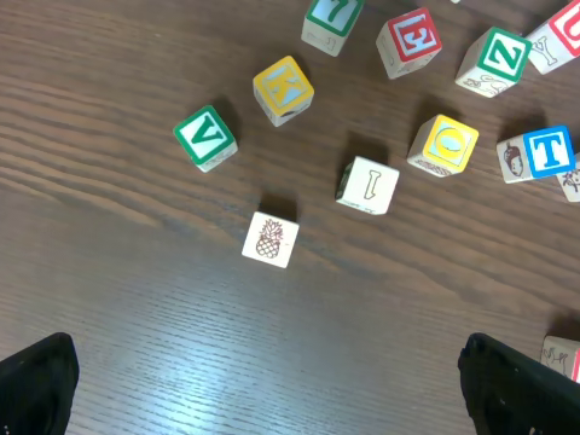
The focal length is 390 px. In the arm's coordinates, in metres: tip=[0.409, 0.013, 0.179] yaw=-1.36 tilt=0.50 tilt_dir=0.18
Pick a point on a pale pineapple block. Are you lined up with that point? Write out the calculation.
Pale pineapple block: pixel (271, 236)
Going straight down, the gripper lands at: (258, 277)
Error right in the picture ≈ 0.007 m
Error up in the picture ≈ 0.029 m
Picture right, in the arm's axes = (cos(yaw), sin(yaw)) = (cos(-1.36), sin(-1.36)) = (0.209, -0.978)
Picture up, in the arm's axes = (-sin(yaw), cos(yaw)) = (0.978, 0.209)
Move = error right × picture right + error up × picture up = 0.007 × (0.209, -0.978) + 0.029 × (0.978, 0.209) = (0.030, -0.001) m
Goal = tip + move = (0.409, 0.013) + (0.030, -0.001) = (0.439, 0.012) m
Length of the move = √(0.030² + (-0.001)²) = 0.030 m
Lined up (within 0.02 m)? 0.030 ≥ 0.02, so no
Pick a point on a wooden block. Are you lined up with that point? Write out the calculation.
Wooden block: pixel (204, 137)
Going straight down, the gripper lands at: (258, 277)
Error right in the picture ≈ -0.036 m
Error up in the picture ≈ 0.093 m
Picture right, in the arm's axes = (cos(yaw), sin(yaw)) = (cos(-1.36), sin(-1.36)) = (0.209, -0.978)
Picture up, in the arm's axes = (-sin(yaw), cos(yaw)) = (0.978, 0.209)
Move = error right × picture right + error up × picture up = -0.036 × (0.209, -0.978) + 0.093 × (0.978, 0.209) = (0.083, 0.055) m
Goal = tip + move = (0.409, 0.013) + (0.083, 0.055) = (0.492, 0.068) m
Length of the move = √(0.083² + 0.055²) = 0.100 m
Lined up (within 0.02 m)? 0.100 ≥ 0.02, so no
